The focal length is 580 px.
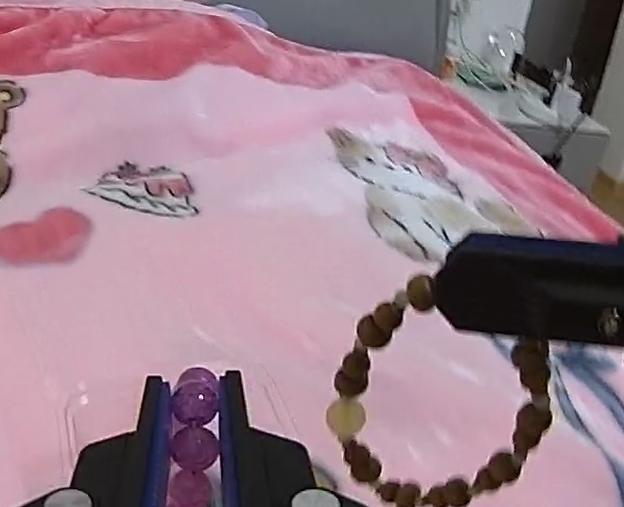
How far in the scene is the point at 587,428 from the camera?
368mm

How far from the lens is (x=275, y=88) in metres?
0.672

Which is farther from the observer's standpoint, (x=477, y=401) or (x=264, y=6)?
(x=264, y=6)

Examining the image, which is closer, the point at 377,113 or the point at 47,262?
the point at 47,262

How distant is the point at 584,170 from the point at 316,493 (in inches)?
56.14

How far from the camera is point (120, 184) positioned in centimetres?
47.3

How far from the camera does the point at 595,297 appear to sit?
107 mm

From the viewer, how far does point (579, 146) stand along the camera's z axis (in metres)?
1.255

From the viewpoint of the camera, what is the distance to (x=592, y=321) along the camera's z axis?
10.6 cm

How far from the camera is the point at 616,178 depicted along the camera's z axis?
2200mm

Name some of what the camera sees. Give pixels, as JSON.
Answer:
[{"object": "purple bead bracelet", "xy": [191, 454]}]

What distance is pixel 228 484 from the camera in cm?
8.5

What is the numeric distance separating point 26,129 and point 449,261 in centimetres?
48.7

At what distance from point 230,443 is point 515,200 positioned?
0.614m

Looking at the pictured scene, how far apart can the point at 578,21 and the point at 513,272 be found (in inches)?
170.45

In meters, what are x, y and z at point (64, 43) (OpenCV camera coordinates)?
(-0.274, -0.243, 0.591)

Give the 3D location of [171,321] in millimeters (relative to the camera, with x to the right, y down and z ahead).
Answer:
(-89, 43, 362)

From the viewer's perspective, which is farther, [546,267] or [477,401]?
[477,401]
